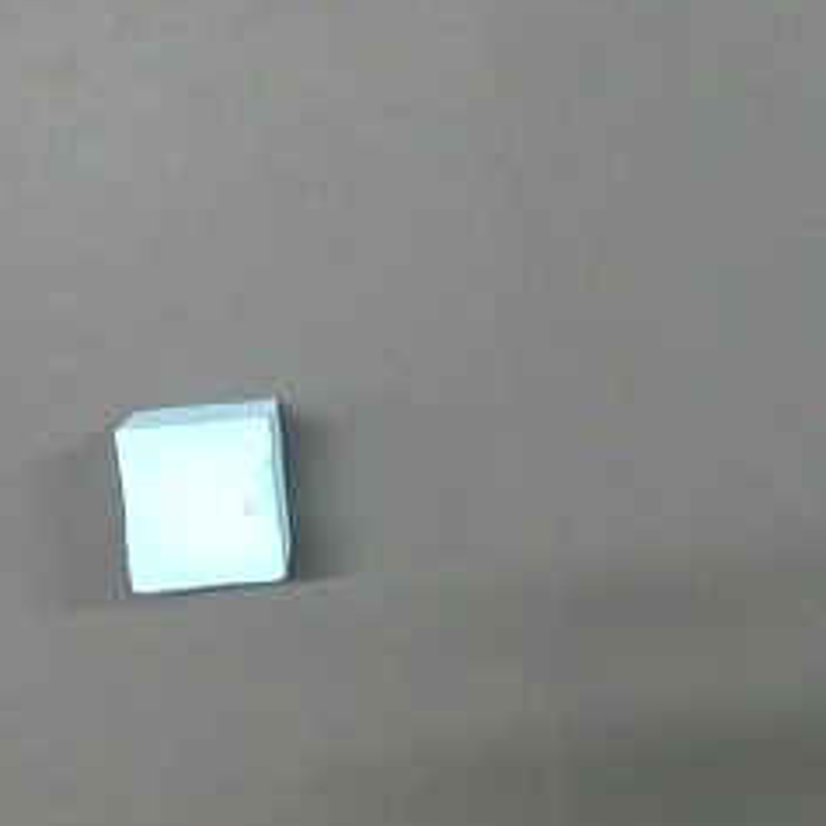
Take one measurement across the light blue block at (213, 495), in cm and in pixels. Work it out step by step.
True size ≈ 5.8 cm
Endpoints: (128, 503), (284, 489)
Apparent size = √((284 − 128)² + (503 − 489)²) = 157 px
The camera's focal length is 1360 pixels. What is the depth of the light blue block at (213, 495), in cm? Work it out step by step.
Distance = focal length × true size / apparent size = 1360 × 5.8 / 157 = 50.2 cm
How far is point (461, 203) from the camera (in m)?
0.528
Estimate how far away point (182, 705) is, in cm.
57.8
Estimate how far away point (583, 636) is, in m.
0.565
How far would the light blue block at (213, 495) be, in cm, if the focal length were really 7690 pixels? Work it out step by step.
Distance = focal length × true size / apparent size = 7690 × 5.8 / 157 = 284.1 cm
